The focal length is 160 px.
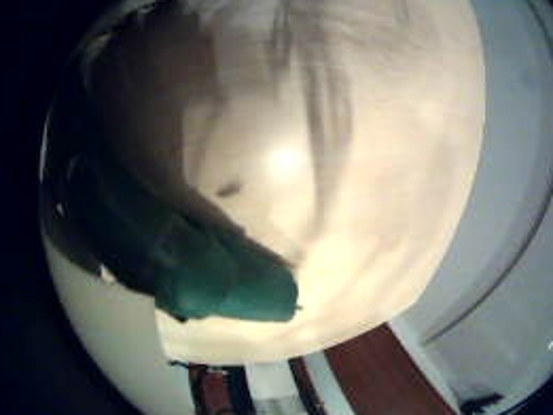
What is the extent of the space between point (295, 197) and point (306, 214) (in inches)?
0.41

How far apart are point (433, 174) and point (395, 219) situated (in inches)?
1.67

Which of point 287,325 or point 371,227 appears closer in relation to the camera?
point 371,227

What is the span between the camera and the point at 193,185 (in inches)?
2.24

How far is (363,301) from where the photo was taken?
13.7 cm

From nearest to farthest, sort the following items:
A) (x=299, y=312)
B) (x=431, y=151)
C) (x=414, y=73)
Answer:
(x=414, y=73) → (x=431, y=151) → (x=299, y=312)

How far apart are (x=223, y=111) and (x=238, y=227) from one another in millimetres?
45

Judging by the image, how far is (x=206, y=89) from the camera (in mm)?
41

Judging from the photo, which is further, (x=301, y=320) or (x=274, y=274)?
(x=301, y=320)

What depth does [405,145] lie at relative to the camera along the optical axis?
2.29 inches

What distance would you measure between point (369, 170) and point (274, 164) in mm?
44

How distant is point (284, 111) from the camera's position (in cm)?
4.8

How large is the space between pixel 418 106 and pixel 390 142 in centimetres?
2.7

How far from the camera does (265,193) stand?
2.46 inches

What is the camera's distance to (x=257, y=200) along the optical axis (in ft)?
0.208

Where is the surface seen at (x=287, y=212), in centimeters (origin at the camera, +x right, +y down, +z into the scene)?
(0.4, 0.2, 6.9)

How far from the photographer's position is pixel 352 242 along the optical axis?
0.086m

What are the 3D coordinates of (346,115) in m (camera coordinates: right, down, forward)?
(0.025, -0.035, 0.050)

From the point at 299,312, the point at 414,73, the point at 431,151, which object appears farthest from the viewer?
the point at 299,312

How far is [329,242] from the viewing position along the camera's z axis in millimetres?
83

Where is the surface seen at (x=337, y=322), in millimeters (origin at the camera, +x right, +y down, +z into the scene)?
(60, 136, 154)

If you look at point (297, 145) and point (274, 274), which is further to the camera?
point (274, 274)
